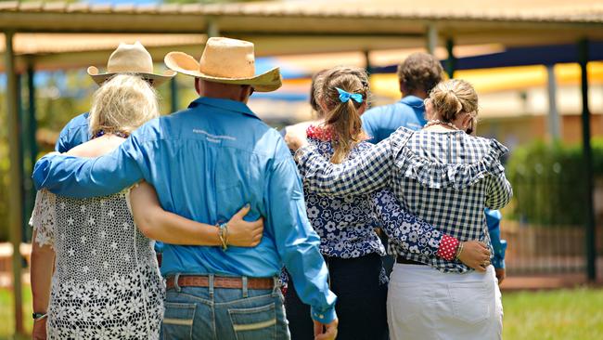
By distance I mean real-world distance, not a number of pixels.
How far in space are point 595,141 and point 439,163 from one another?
2155 cm

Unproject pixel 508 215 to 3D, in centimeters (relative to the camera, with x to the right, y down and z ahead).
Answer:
(343, 74, 3009)

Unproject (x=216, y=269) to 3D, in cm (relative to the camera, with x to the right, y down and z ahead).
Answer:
(-30, 35, 644)

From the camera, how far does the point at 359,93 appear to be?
827 centimetres

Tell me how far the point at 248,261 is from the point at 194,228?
0.25 meters

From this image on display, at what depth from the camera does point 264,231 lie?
6.73 metres

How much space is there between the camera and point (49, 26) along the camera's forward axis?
16297 mm

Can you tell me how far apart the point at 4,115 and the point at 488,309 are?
105ft

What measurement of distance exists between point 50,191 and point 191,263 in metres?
1.10

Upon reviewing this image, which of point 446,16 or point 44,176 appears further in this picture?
point 446,16

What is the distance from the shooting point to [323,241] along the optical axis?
8.16 metres

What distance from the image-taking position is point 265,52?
71.7 ft

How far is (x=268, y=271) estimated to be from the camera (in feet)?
21.5

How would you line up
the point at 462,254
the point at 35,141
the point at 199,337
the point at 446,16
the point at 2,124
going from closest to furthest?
the point at 199,337, the point at 462,254, the point at 446,16, the point at 35,141, the point at 2,124

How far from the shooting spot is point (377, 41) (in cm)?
1994

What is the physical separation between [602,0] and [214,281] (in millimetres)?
16640

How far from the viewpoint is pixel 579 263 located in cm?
2558

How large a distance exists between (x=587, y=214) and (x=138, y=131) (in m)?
15.1

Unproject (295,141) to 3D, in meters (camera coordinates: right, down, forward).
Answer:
(-0.03, -0.13, 8.64)

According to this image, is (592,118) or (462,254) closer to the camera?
(462,254)

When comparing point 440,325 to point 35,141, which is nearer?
point 440,325

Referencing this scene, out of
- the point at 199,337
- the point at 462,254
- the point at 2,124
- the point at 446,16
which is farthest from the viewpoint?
the point at 2,124

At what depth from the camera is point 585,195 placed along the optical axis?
21.2 m
